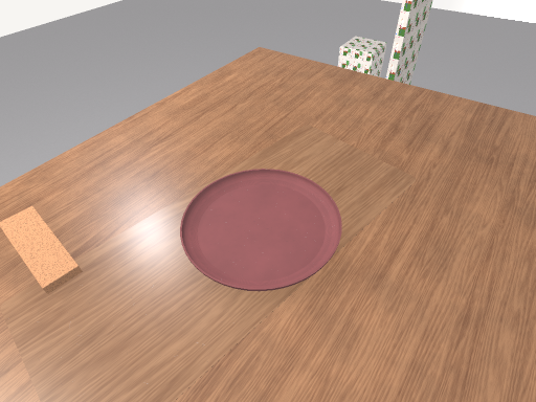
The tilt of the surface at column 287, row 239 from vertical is 90 degrees.
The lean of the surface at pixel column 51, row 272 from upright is 78 degrees.
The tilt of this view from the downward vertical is 46 degrees.
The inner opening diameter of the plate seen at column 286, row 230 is 23 cm.
